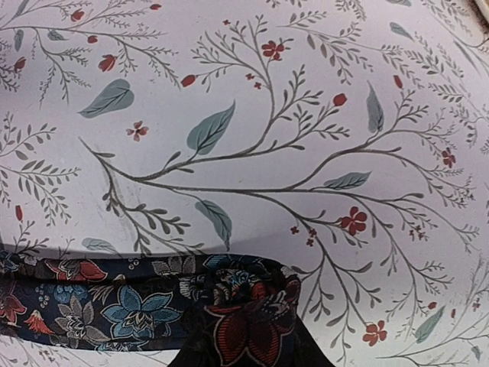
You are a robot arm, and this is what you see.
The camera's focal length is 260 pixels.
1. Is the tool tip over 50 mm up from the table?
no
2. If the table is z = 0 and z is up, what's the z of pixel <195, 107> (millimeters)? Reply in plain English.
Its height is 0 mm.
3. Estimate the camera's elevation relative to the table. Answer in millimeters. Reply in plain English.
The camera is at 128 mm.
